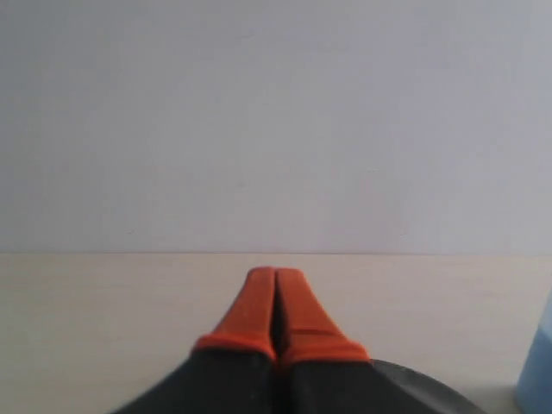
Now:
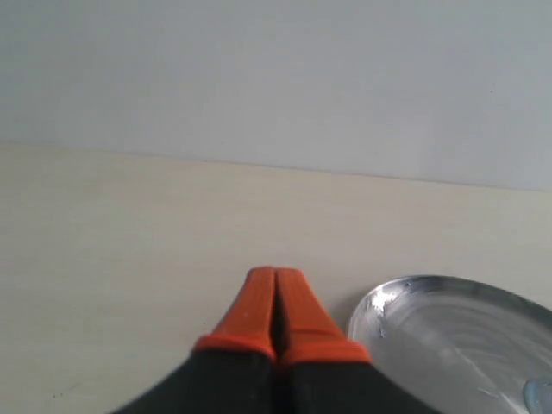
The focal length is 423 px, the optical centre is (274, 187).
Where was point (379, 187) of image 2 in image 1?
hidden
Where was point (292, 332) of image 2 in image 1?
on the gripper
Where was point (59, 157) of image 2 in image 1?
out of view
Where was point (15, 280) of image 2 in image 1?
out of view
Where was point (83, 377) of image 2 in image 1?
out of view
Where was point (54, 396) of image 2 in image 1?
out of view
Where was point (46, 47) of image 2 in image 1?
out of view
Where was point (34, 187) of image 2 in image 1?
out of view
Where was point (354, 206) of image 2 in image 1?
hidden
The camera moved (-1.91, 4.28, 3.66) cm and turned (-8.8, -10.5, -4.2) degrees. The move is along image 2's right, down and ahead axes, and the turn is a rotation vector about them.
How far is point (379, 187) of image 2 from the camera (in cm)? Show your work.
Same point in image 1: hidden, so can't triangulate
Depth ≈ 57.7 cm
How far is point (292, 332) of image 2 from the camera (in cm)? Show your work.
Same point in image 1: it moves with the camera, so can't triangulate
Depth ≈ 8.3 cm
